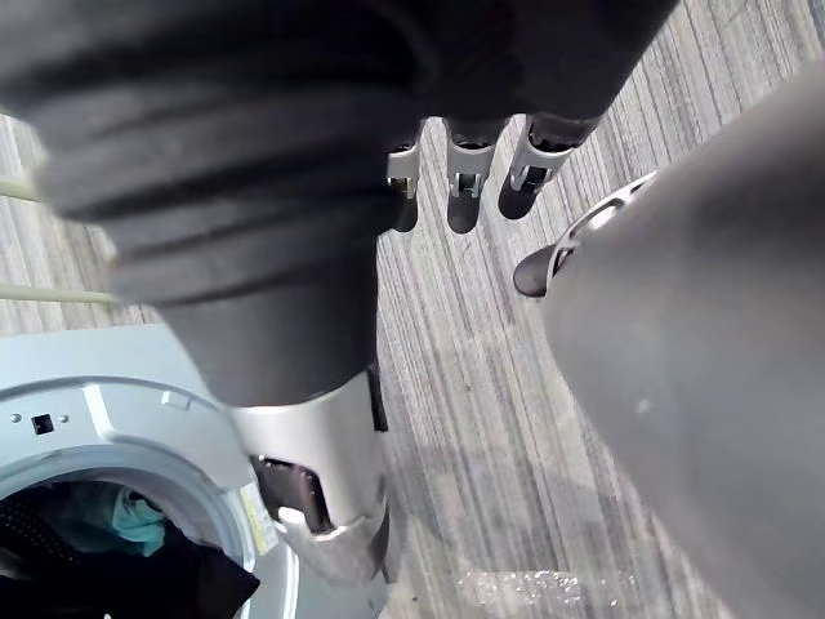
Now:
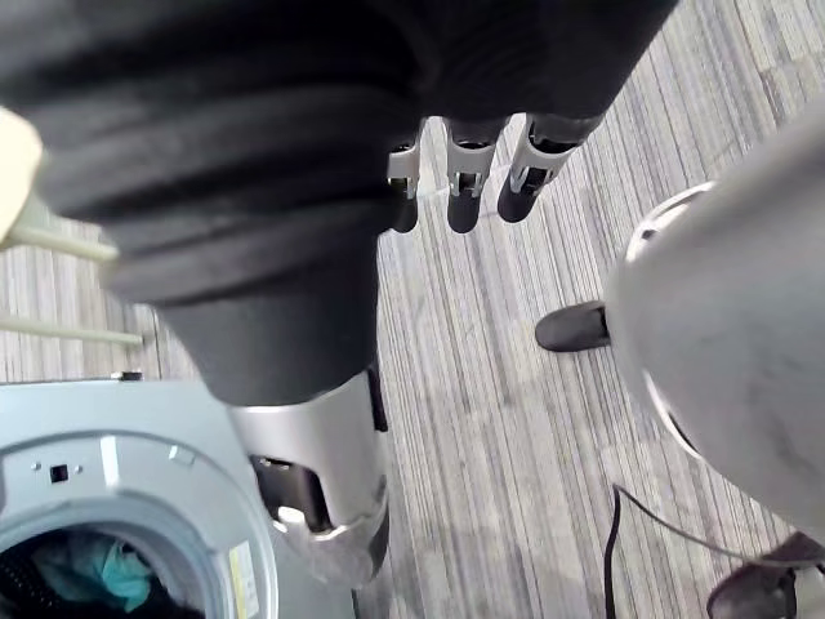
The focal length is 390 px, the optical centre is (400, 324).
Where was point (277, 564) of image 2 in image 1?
hidden
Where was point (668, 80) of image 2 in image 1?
out of view
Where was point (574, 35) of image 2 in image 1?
on the gripper
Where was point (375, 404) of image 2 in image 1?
on the gripper
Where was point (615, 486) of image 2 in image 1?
hidden
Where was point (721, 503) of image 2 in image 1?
hidden
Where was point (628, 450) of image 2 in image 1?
hidden
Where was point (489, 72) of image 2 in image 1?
on the gripper
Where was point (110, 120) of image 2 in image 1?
on the gripper
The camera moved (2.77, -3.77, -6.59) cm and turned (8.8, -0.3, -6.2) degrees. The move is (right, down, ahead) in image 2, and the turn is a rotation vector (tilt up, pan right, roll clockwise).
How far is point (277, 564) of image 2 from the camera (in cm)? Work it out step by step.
Match in image 1: hidden, so can't triangulate
Depth by eye: about 56.6 cm
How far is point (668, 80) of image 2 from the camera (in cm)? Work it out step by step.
Match in image 1: out of view, so can't triangulate
Depth by eye: about 59.5 cm
